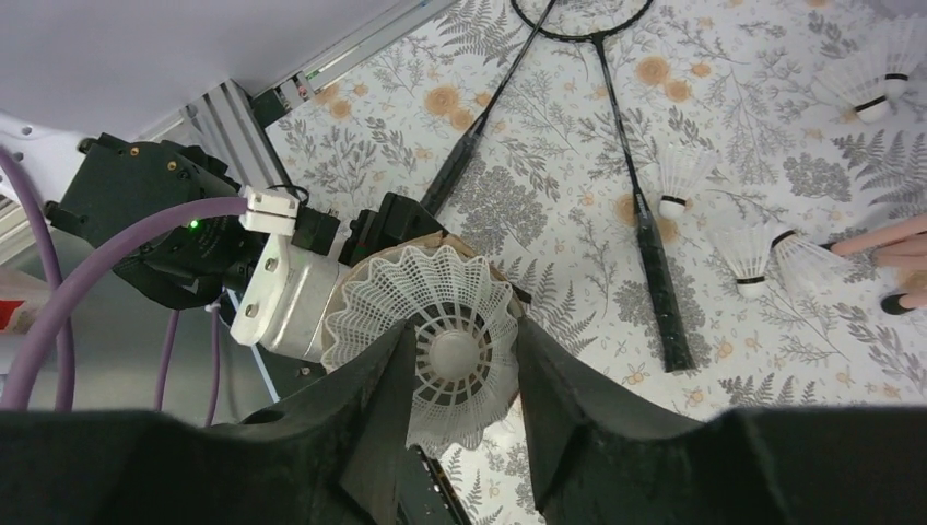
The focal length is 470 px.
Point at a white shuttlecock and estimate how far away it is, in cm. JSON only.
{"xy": [433, 289], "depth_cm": 15.4}
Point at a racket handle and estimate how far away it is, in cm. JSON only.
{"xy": [677, 358], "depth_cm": 47.8}
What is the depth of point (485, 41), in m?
0.629
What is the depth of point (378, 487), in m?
0.088
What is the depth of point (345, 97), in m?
0.647
